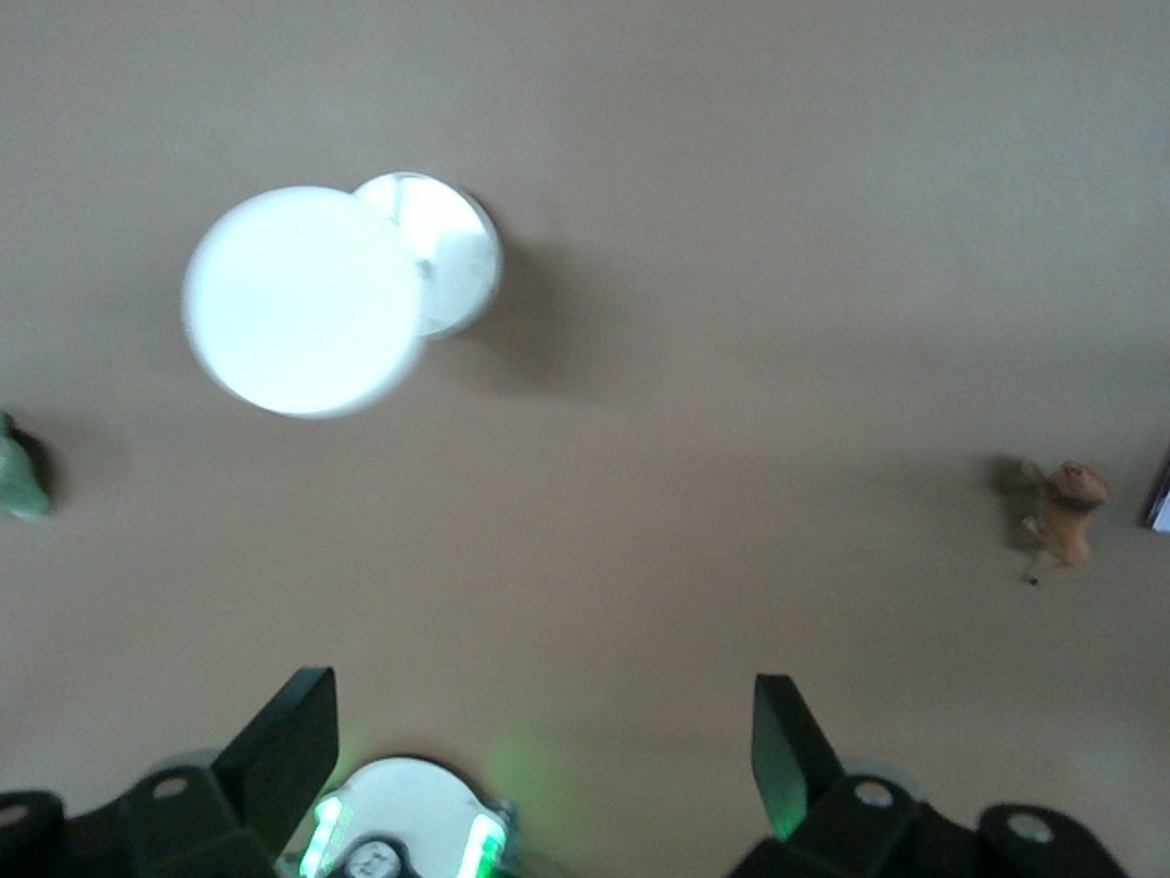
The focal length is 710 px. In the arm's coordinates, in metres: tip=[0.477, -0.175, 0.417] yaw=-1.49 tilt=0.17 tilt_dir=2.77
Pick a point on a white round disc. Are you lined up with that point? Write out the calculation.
White round disc: at (302, 310)
Where the gripper would land: (616, 399)
Offset right in the image: about -0.145 m
Offset up in the image: about 0.086 m
Image right, in the arm's axes = (cos(yaw), sin(yaw)) = (cos(-1.49), sin(-1.49)) = (0.081, -0.997)
Image up, in the arm's axes = (-sin(yaw), cos(yaw)) = (0.997, 0.081)
Move = offset right * image right + offset up * image up = -0.145 * (0.081, -0.997) + 0.086 * (0.997, 0.081) = (0.074, 0.152) m
New position = tip + move = (0.477, -0.175) + (0.074, 0.152) = (0.551, -0.023) m
Length of the move = sqrt(0.074^2 + 0.152^2) = 0.169 m
Lined up (within 0.02 m)? 0.169 >= 0.02, so no
